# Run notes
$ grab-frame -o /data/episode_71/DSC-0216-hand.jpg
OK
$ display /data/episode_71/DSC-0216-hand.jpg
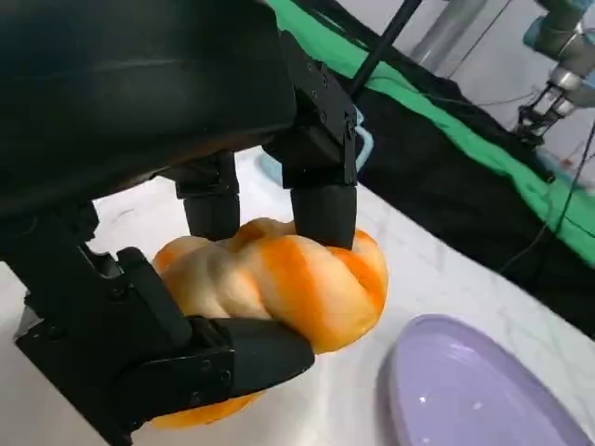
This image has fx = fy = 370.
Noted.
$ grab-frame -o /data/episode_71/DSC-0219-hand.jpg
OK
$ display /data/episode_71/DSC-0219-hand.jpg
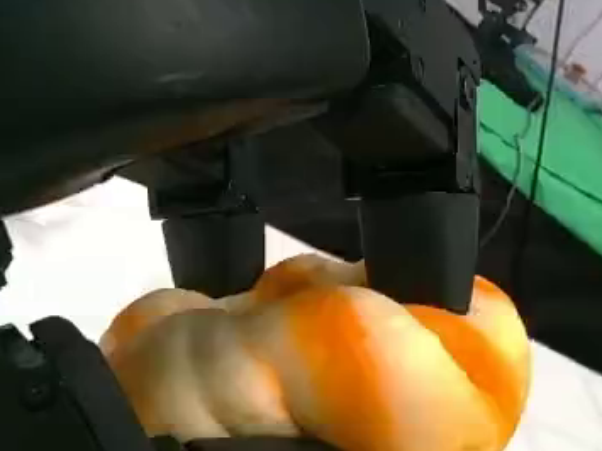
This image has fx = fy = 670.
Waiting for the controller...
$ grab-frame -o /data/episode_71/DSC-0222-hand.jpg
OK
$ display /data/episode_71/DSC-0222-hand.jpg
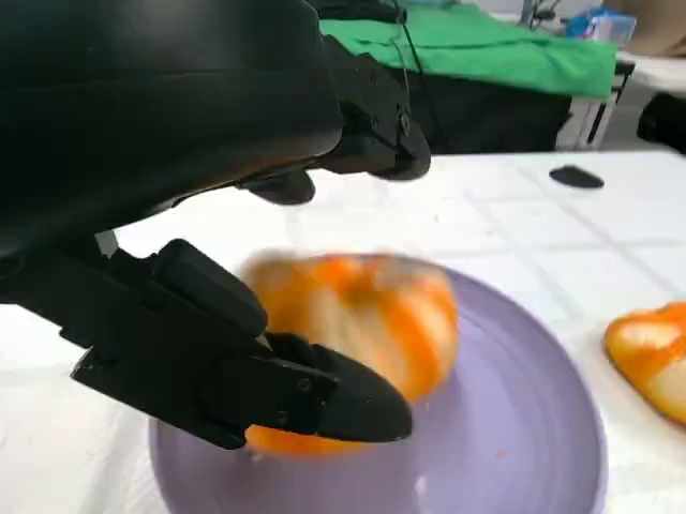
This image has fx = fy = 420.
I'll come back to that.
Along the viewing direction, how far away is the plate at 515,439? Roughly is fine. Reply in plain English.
The distance between the lens and the plate at 515,439 is 20 cm.
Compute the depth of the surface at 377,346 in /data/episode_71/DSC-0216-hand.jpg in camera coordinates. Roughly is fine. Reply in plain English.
Seen from the camera, the surface at 377,346 in /data/episode_71/DSC-0216-hand.jpg lies at a depth of 27 cm.
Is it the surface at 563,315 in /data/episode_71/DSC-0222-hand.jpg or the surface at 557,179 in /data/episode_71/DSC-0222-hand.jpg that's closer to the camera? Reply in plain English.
Of the surface at 557,179 in /data/episode_71/DSC-0222-hand.jpg and the surface at 563,315 in /data/episode_71/DSC-0222-hand.jpg, the one nearer the lens is the surface at 563,315 in /data/episode_71/DSC-0222-hand.jpg.
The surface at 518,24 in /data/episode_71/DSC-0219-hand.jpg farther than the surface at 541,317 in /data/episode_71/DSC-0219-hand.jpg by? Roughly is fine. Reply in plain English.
The difference in camera distance, the surface at 518,24 in /data/episode_71/DSC-0219-hand.jpg minus the surface at 541,317 in /data/episode_71/DSC-0219-hand.jpg, is 43 cm.
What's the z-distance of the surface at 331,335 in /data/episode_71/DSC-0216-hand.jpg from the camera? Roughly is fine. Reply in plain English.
The scene depth at the surface at 331,335 in /data/episode_71/DSC-0216-hand.jpg is 11 cm.
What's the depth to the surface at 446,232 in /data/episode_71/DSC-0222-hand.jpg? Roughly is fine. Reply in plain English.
The scene depth at the surface at 446,232 in /data/episode_71/DSC-0222-hand.jpg is 36 cm.
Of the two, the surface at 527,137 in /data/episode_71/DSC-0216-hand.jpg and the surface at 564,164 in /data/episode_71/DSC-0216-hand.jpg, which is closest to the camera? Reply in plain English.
The nearer to the camera, of the surface at 527,137 in /data/episode_71/DSC-0216-hand.jpg and the surface at 564,164 in /data/episode_71/DSC-0216-hand.jpg, is the surface at 527,137 in /data/episode_71/DSC-0216-hand.jpg.
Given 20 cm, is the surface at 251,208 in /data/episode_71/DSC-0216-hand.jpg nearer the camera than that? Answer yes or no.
no
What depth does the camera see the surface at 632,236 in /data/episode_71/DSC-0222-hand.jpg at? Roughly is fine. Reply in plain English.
The camera sees the surface at 632,236 in /data/episode_71/DSC-0222-hand.jpg at a depth of 37 cm.
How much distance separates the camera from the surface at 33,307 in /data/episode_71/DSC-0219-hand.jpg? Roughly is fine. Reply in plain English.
The depth of the surface at 33,307 in /data/episode_71/DSC-0219-hand.jpg is 32 cm.
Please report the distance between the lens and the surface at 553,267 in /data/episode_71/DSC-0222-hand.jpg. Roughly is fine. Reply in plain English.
As far as I can tell, the surface at 553,267 in /data/episode_71/DSC-0222-hand.jpg is 33 cm from the camera.
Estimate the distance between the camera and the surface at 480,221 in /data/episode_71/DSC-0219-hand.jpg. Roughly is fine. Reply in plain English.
The range from the camera to the surface at 480,221 in /data/episode_71/DSC-0219-hand.jpg is 71 cm.
